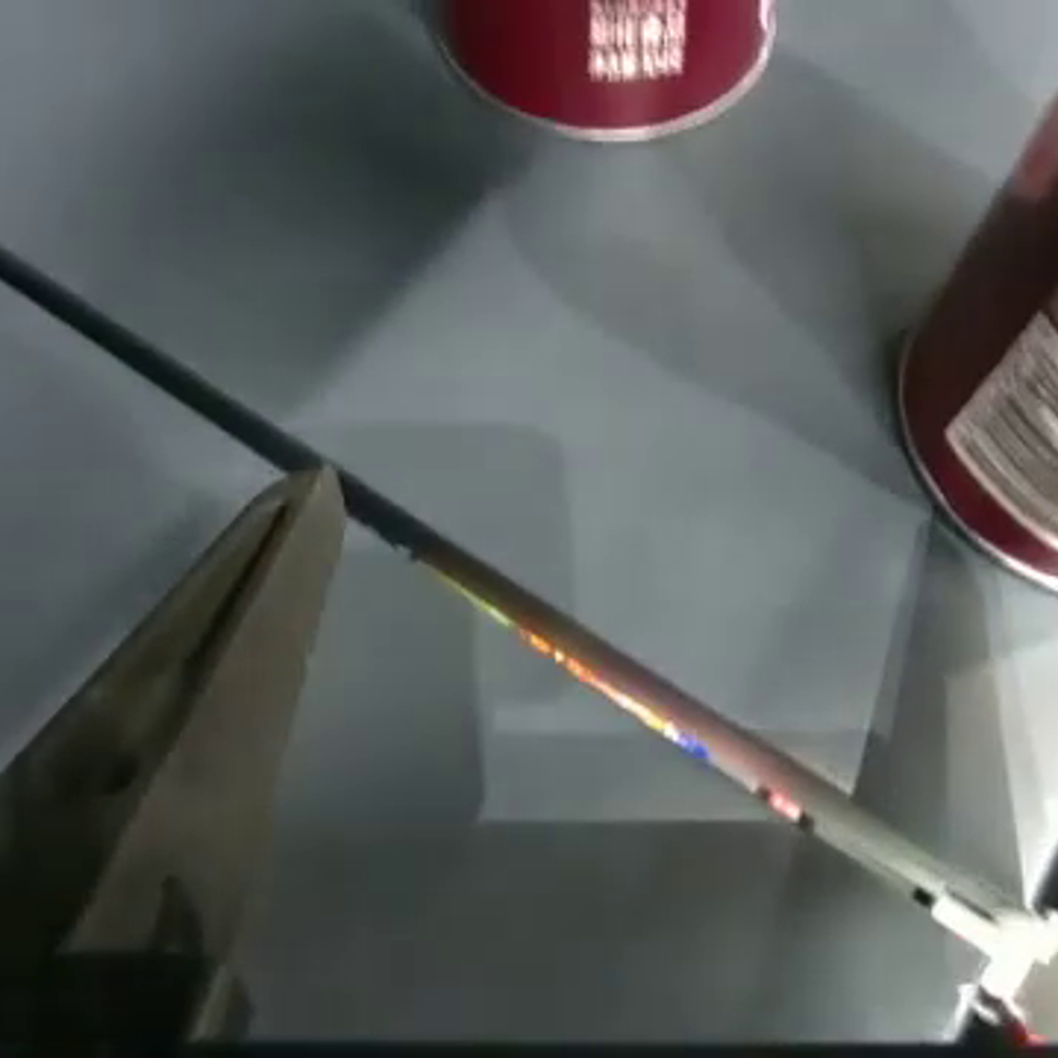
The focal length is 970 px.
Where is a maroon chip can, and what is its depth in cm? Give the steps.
Pixel: (612, 69)
Opposite edges: (462, 70), (759, 70)
Apparent span = 759 - 462 = 297 px
Physical span ≈ 5.6 cm
Depth = focal length * physical span / apparent span = 970 * 5.6 / 297 = 18.3 cm
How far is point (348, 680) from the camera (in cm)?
14.7
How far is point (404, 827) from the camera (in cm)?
14.0
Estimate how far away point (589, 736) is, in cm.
14.5
